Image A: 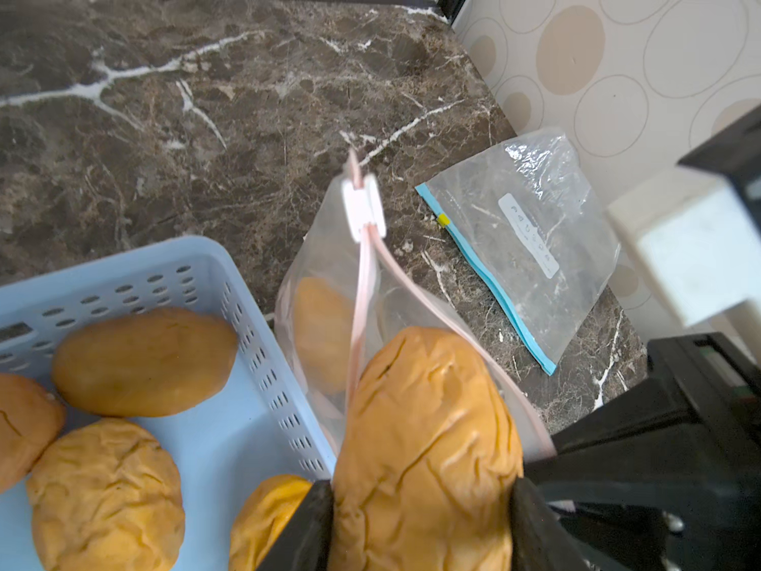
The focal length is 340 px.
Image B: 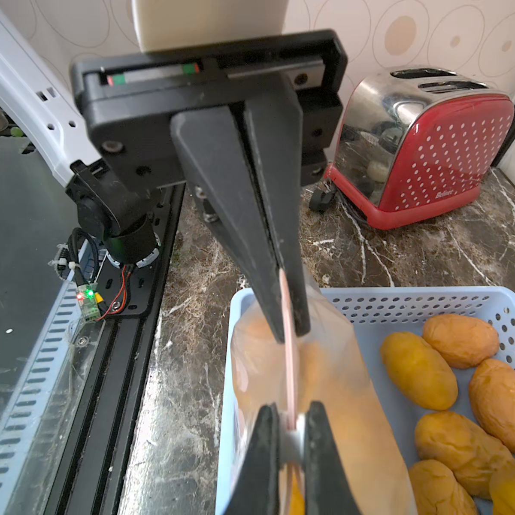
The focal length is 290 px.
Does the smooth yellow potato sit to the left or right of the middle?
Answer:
right
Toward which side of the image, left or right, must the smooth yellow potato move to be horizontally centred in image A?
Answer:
right
